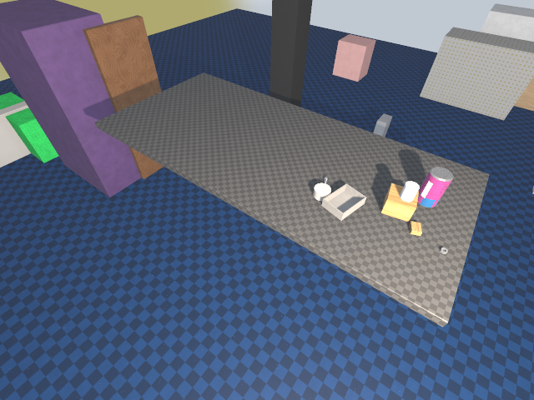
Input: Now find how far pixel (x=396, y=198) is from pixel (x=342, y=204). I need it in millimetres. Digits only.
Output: 160
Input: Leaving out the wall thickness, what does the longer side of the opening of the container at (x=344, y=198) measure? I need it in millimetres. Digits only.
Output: 107
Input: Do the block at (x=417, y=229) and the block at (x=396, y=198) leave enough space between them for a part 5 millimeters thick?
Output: yes
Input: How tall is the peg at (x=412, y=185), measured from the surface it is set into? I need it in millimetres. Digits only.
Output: 48
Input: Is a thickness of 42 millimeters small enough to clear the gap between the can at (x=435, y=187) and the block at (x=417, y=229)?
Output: yes
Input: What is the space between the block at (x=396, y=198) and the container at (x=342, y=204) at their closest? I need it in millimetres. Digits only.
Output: 56
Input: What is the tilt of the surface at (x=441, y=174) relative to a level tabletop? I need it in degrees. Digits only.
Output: 2
